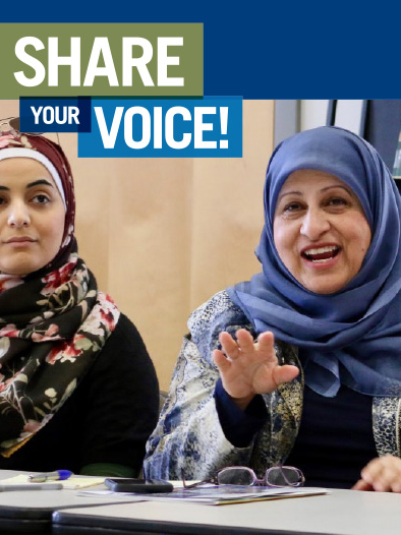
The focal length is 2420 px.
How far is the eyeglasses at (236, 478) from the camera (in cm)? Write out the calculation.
Opposite edges: (182, 480), (305, 479)
True size ≈ 15.0 cm
Size in pixels = sqrt((305 - 182)^2 + (480 - 479)^2) = 123 px
Distance = focal length * true size / size in pixels = 2420 * 15.0 / 123 = 295.1 cm
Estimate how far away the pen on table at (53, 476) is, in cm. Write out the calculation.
Opposite edges: (28, 480), (72, 473)
True size ≈ 5.4 cm
Size in pixels = sqrt((72 - 28)^2 + (480 - 473)^2) = 45 px
Distance = focal length * true size / size in pixels = 2420 * 5.4 / 45 = 290.4 cm
